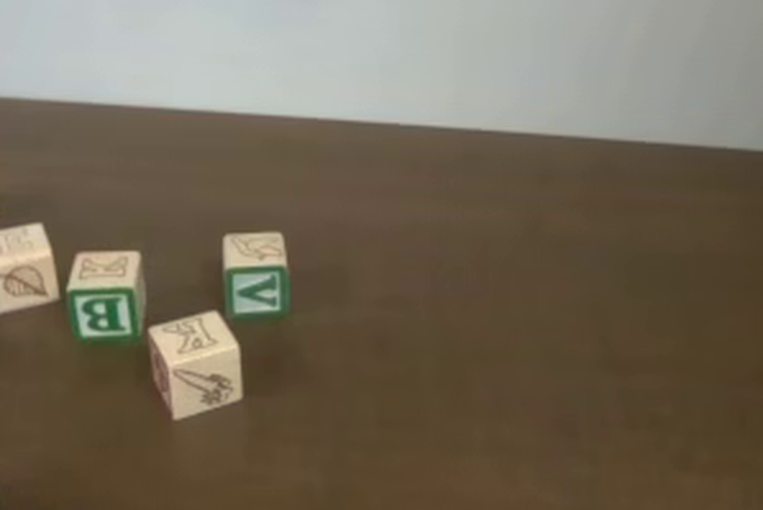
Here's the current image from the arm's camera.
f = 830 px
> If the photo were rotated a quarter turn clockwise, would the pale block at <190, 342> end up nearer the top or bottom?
Top
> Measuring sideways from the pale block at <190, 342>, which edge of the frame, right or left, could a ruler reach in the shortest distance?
Left
